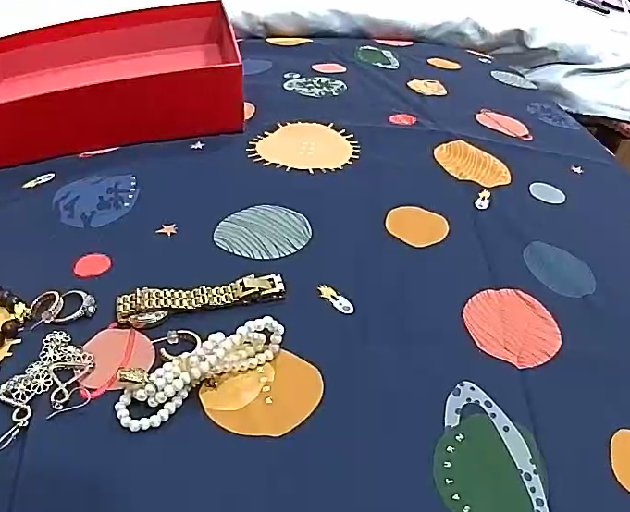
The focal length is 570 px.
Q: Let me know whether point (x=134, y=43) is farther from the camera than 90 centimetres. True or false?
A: False
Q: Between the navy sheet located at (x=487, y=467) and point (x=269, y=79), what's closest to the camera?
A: navy sheet located at (x=487, y=467)
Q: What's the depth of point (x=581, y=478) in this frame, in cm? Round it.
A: 18
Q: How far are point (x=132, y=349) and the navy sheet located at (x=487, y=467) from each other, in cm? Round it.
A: 15
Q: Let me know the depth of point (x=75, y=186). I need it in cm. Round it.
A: 32
